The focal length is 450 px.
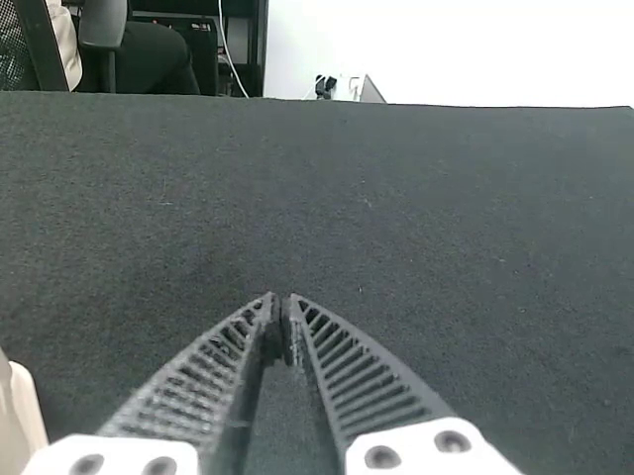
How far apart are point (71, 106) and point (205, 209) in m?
0.158

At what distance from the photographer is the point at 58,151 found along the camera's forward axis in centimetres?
30.9

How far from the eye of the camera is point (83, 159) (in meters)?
0.306

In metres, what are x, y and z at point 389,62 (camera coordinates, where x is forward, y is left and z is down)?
(1.390, -0.241, -0.518)

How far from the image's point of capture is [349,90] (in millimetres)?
1565

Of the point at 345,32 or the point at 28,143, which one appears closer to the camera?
the point at 28,143

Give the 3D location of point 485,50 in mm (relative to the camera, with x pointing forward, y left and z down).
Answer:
(1132, -437, -451)

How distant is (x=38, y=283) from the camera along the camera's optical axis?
9.15 inches

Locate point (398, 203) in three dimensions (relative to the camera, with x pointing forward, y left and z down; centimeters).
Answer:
(31.4, -6.1, -1.9)

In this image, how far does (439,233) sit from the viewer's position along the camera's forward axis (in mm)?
298

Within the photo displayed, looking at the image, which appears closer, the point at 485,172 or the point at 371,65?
the point at 485,172

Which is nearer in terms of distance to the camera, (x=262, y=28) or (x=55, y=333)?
(x=55, y=333)

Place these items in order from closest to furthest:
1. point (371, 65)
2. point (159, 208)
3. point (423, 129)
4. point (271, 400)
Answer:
point (271, 400), point (159, 208), point (423, 129), point (371, 65)

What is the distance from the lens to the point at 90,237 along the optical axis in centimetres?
25.7

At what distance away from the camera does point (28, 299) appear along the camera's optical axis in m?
0.225

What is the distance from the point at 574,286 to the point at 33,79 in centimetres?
63.5

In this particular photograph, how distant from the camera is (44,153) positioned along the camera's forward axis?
306 mm

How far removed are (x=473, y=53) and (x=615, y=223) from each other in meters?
0.968

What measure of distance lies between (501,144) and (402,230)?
15.8 centimetres

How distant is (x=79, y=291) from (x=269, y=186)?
0.439ft

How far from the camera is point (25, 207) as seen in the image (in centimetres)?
26.9

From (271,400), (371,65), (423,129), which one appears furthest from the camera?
(371,65)

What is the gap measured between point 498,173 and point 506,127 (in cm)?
8.2
